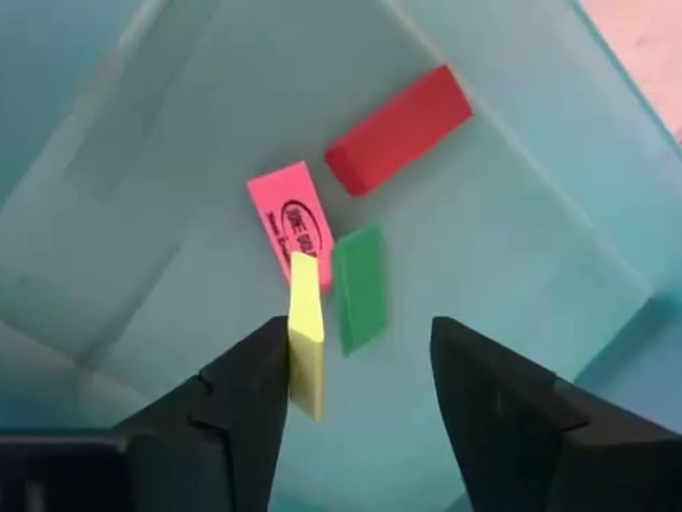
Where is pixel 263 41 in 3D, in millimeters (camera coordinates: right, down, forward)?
(-25, -70, 150)

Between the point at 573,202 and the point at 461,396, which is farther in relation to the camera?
the point at 573,202

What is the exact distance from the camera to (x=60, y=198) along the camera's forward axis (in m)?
0.155

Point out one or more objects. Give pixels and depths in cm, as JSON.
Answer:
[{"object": "green bin", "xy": [83, 214], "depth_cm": 15.9}]

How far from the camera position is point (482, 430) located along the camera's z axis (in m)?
0.081

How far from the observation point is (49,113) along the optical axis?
0.148 m

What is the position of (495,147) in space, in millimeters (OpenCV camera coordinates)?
(60, -42, 180)

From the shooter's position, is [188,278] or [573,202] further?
[573,202]

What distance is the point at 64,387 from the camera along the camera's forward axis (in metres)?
0.179

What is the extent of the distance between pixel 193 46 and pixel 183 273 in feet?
0.264

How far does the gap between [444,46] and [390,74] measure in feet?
0.075

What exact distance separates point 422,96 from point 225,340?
12.1 centimetres

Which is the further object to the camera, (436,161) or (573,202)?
(573,202)

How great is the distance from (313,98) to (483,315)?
0.384 feet

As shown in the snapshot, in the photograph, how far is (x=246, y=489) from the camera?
0.065 meters

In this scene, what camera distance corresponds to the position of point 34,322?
0.557 ft

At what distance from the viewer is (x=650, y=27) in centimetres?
17.5

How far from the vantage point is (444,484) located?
246mm
